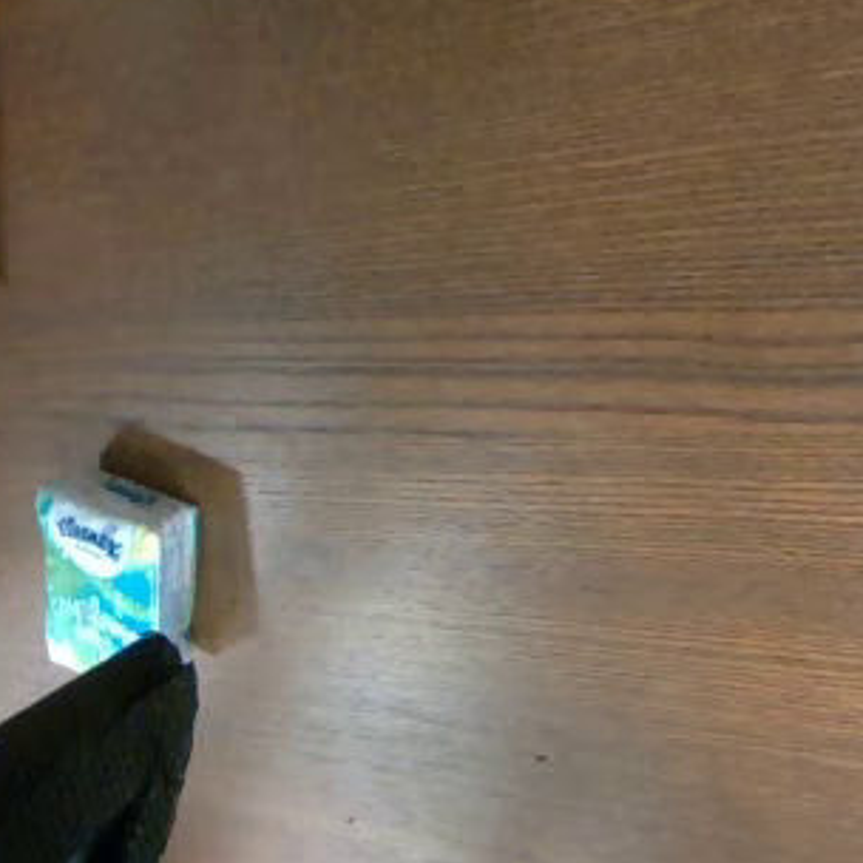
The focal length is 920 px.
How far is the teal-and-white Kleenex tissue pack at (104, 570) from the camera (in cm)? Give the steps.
Real span ≈ 5.3 cm
Edges: (47, 575), (195, 564)
Apparent span = sqrt((195 - 47)^2 + (575 - 564)^2) = 148 px
Depth = focal length * real span / apparent span = 920 * 5.3 / 148 = 32.9 cm
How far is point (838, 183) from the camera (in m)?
0.205
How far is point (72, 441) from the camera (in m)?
0.345
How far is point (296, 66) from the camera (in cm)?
25.2
